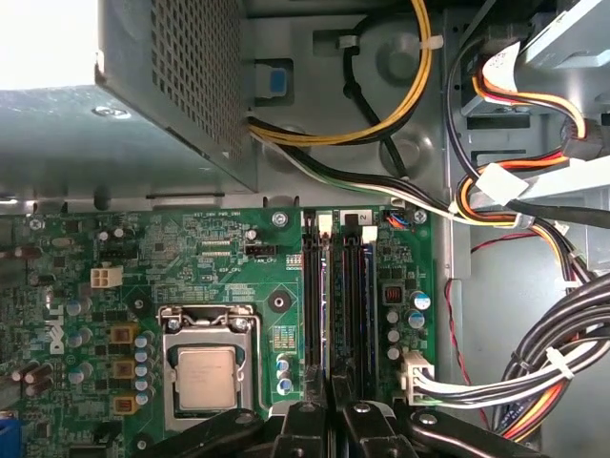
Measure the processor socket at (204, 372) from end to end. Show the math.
True size ≈ 3.3 cm
Edge pixels: (204, 347), (206, 410)
Size in pixels = sqrt((206 - 204)^2 + (410 - 347)^2) = 63 px
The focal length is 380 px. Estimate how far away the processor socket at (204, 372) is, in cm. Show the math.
Depth = focal length * true size / size in pixels = 380 * 3.3 / 63 = 19.9 cm
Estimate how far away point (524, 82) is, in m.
0.146
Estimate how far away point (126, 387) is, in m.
0.198
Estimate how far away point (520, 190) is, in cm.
12.1
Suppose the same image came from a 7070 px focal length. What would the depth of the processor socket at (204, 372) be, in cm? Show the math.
Depth = focal length * true size / size in pixels = 7070 * 3.3 / 63 = 370.3 cm
